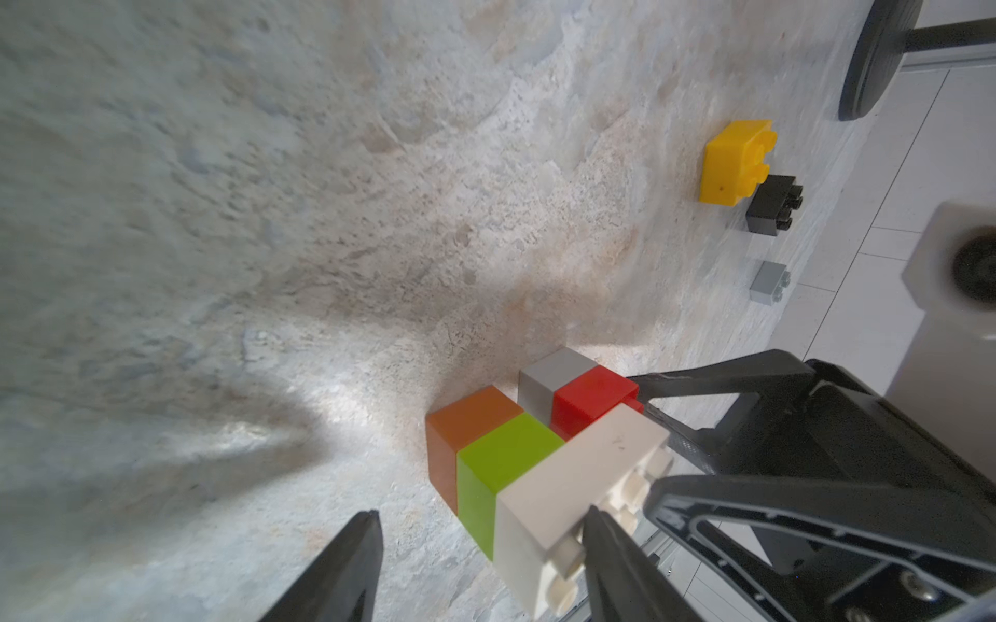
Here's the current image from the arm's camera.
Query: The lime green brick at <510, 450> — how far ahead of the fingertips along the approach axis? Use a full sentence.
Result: To be level with the lime green brick at <510, 450>, the gripper must still advance 0.019 metres.
